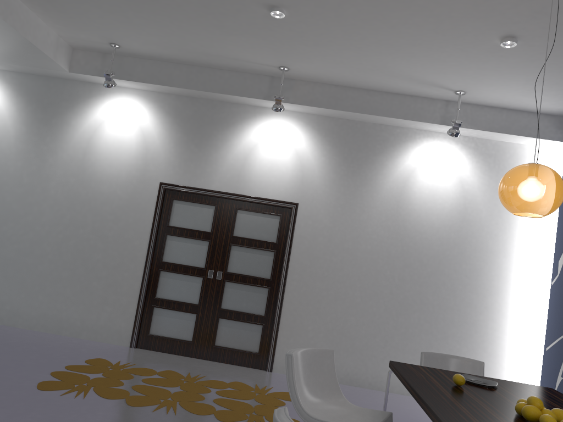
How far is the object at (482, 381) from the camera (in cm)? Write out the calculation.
Edge pixels: (461, 374), (498, 383)
Real span ≈ 24.2 cm
Apparent span = √((498 − 461)² + (383 − 374)²) = 38 px
Focal length ≈ 490 px
Distance = focal length × real span ÷ apparent span = 490 × 24.2 ÷ 38 = 312.1 cm
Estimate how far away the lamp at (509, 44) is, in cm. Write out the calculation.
Edge pixels: (500, 44), (517, 43)
Real span ≈ 14.6 cm
Apparent span = √((517 − 500)² + (44 − 43)²) = 17 px
Distance = focal length × real span ÷ apparent span = 490 × 14.6 ÷ 17 = 420.8 cm
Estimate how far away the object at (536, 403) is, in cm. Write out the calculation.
Edge pixels: (526, 398), (544, 406)
Real span ≈ 9.4 cm
Apparent span = √((544 − 526)² + (406 − 398)²) = 20 px
Distance = focal length × real span ÷ apparent span = 490 × 9.4 ÷ 20 = 230.3 cm
